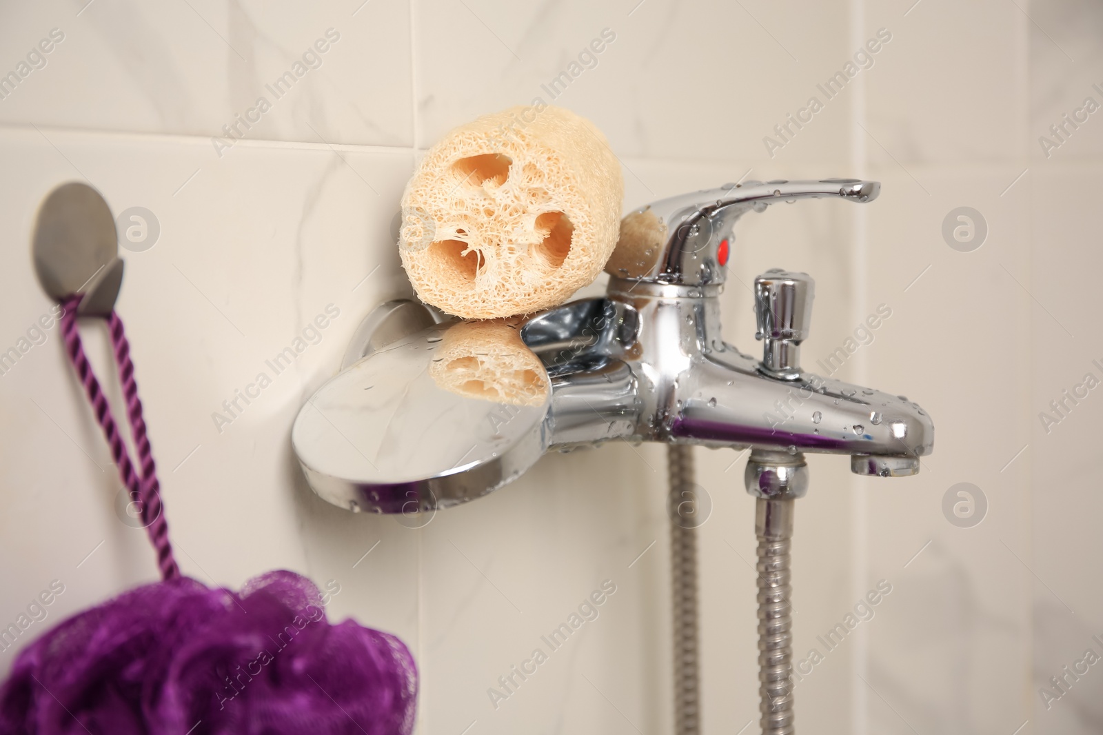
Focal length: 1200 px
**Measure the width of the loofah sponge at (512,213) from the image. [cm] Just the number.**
8

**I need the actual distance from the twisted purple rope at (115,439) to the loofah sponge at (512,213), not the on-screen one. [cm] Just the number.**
15

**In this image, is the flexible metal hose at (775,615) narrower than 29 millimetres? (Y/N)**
Y

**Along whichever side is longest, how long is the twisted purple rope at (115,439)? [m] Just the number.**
0.09

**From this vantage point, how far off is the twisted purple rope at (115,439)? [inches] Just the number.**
14

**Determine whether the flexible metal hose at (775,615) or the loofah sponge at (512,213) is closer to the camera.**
loofah sponge

